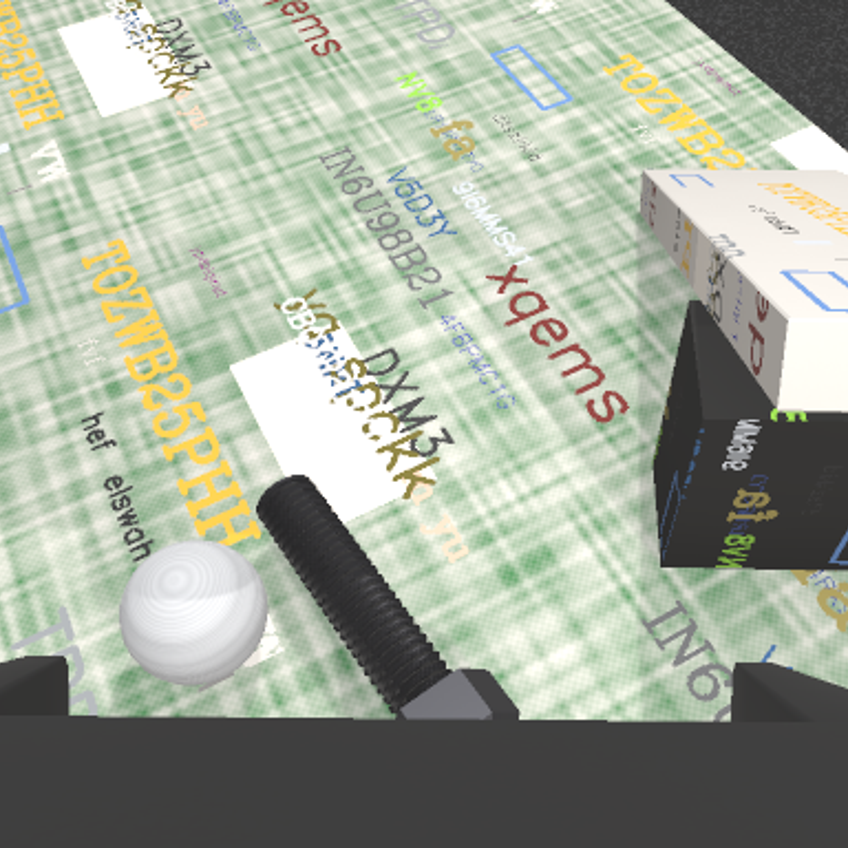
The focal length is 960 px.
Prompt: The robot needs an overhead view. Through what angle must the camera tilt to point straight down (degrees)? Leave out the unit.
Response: 36

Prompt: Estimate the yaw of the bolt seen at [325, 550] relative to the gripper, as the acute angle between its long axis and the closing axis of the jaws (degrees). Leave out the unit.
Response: 54

